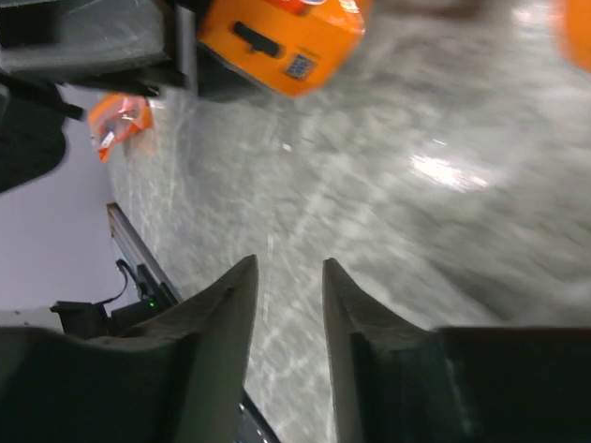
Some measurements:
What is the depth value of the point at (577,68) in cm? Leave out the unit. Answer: 9.8
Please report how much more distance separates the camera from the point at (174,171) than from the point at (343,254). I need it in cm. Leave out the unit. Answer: 18.1
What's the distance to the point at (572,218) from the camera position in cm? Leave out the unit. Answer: 10.6
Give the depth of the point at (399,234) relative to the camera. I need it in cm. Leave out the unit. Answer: 16.0
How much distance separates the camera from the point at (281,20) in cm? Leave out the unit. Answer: 11.4
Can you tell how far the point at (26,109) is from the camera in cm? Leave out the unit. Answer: 23.1
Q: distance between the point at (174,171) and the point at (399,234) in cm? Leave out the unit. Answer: 27.8
